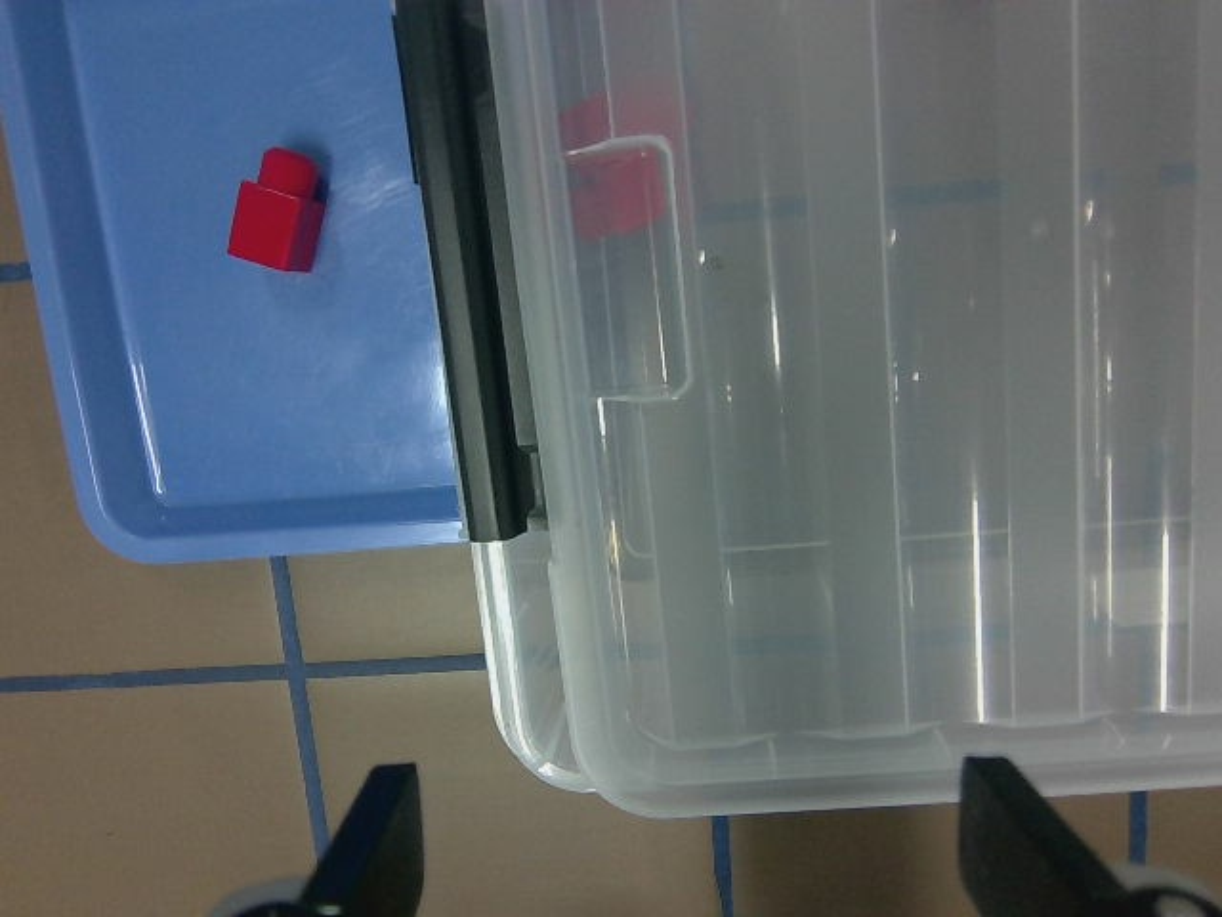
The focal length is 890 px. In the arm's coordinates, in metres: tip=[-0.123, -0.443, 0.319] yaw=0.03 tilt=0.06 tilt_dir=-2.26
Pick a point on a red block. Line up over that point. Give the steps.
Red block: at (277, 214)
Going straight down, the gripper lands at: (666, 474)
Gap right in the picture: about -0.188 m
Gap up in the picture: about 0.138 m
Picture right, in the arm's axes = (cos(yaw), sin(yaw)) = (cos(0.03), sin(0.03)) = (1.000, 0.030)
Picture up, in the arm's axes = (-sin(yaw), cos(yaw)) = (-0.030, 1.000)
Move = gap right * picture right + gap up * picture up = -0.188 * (1.000, 0.030) + 0.138 * (-0.030, 1.000) = (-0.192, 0.132) m
Goal = tip + move = (-0.123, -0.443) + (-0.192, 0.132) = (-0.315, -0.311) m
Length of the move = sqrt((-0.192)^2 + 0.132^2) = 0.233 m
Lined up before moving (within 0.02 m)? 0.233 >= 0.02, so no
